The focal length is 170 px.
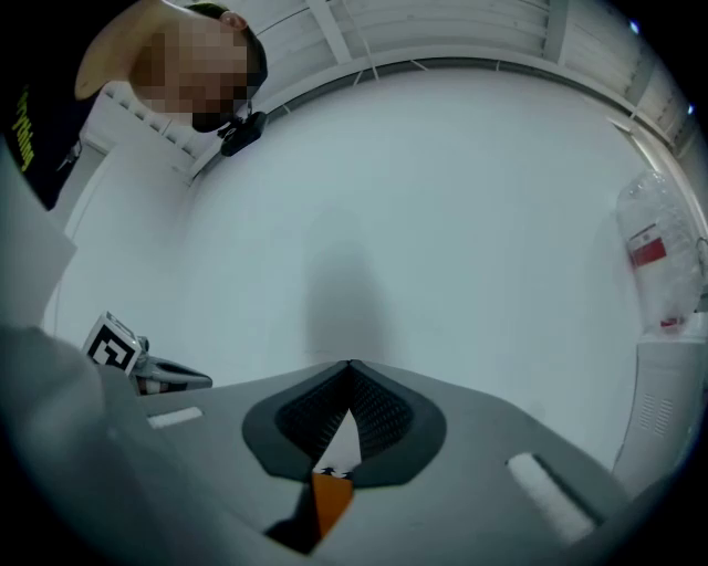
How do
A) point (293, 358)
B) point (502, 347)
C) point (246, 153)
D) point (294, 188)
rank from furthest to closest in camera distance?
1. point (246, 153)
2. point (294, 188)
3. point (293, 358)
4. point (502, 347)

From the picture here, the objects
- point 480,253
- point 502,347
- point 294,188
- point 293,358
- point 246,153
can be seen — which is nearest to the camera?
point 502,347

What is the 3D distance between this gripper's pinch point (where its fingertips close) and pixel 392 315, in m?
0.309

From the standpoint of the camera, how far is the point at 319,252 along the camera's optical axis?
0.514 metres

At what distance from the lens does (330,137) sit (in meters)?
0.666

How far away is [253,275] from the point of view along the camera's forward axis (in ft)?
1.962

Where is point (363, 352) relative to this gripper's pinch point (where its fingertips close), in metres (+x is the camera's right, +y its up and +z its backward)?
(0.029, -0.124, -0.293)

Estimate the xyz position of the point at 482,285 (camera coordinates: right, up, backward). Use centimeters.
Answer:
(30.4, -1.0, -34.1)

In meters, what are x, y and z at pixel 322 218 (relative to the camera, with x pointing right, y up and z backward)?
(-0.109, 0.215, -0.544)

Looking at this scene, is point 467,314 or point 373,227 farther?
point 373,227

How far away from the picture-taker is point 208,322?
65.9 cm

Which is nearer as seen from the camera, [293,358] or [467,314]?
[467,314]

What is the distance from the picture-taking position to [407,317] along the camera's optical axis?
0.385 meters

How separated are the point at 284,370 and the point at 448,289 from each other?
0.518 m

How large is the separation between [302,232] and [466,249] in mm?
507

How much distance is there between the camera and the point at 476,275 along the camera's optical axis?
0.351 meters

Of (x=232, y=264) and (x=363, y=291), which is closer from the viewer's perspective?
(x=363, y=291)

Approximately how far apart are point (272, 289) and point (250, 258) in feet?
0.693

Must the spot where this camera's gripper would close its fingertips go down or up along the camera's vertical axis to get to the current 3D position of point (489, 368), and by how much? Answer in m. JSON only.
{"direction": "down", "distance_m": 0.145}

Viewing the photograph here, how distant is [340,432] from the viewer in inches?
14.16

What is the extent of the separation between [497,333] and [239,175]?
1.535 metres

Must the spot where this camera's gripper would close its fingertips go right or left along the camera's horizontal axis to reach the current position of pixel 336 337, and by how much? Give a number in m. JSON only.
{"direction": "left", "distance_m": 0.040}

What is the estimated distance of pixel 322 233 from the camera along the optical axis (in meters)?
0.528

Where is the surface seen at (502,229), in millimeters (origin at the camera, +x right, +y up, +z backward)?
(392, 138, -347)

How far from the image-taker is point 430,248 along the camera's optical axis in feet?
1.322

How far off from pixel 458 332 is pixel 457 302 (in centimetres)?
6.9

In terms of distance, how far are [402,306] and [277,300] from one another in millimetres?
399
